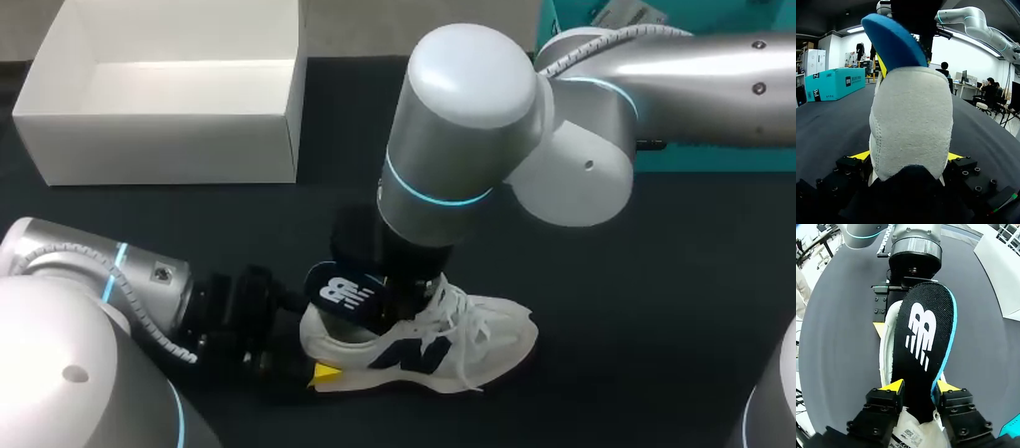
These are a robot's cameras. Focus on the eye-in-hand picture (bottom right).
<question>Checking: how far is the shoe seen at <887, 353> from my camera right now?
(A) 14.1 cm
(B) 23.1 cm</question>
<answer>A</answer>
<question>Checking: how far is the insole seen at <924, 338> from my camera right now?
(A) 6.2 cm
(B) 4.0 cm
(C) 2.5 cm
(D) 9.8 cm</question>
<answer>D</answer>
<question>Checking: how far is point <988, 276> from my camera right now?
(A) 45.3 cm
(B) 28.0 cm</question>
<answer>B</answer>
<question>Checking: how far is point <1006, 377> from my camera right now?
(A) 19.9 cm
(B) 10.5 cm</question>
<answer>A</answer>
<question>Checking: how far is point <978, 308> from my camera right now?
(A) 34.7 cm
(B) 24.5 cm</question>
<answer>B</answer>
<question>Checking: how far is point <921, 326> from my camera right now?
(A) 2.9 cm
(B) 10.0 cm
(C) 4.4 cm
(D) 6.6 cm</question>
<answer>B</answer>
